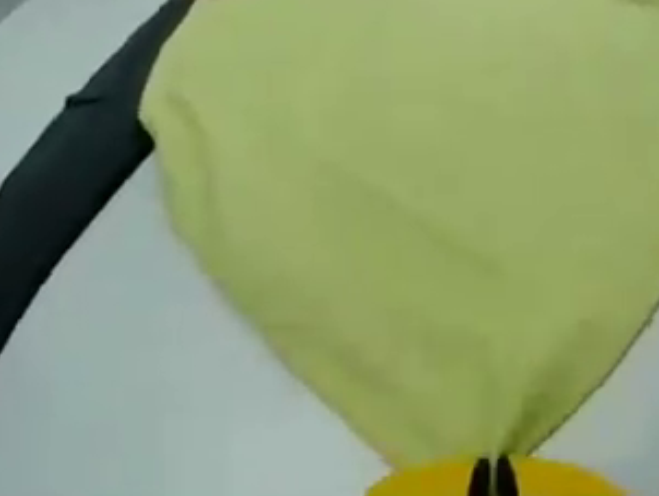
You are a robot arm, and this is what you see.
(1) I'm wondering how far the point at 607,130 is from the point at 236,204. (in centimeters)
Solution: 16.9 cm
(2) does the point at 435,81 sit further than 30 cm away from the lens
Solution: no
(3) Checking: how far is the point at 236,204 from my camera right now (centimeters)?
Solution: 19.8 cm
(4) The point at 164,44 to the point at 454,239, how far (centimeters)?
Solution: 27.5 cm
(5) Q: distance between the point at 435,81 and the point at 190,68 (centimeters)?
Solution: 15.8 cm
